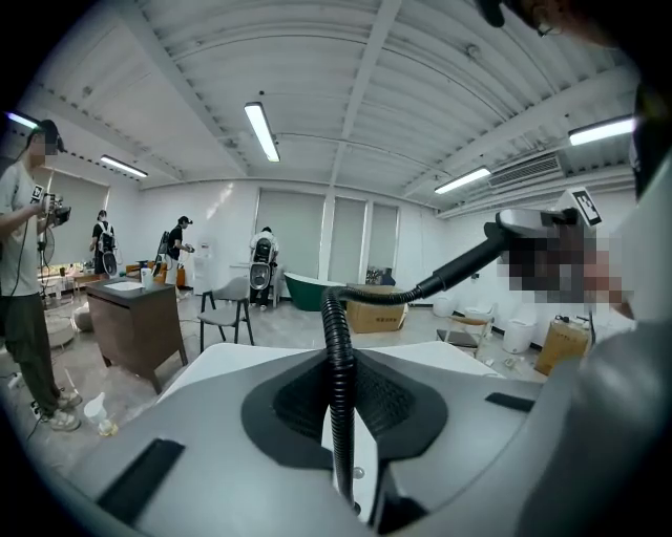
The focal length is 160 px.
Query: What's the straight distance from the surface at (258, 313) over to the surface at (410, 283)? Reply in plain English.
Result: Straight line: 11.9 ft.
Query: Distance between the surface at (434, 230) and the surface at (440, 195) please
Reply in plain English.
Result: It's about 3.5 ft.
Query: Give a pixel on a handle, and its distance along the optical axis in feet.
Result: (462, 270), 0.5 ft
